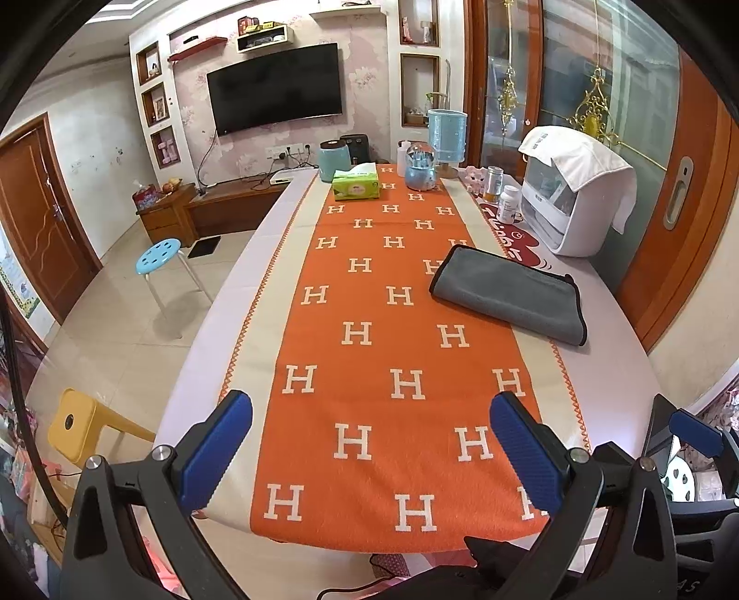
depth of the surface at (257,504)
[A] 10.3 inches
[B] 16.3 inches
[A]

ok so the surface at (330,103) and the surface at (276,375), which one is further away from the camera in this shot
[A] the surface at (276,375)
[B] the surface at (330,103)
[B]

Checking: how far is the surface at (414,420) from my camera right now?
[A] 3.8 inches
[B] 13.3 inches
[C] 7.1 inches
[B]

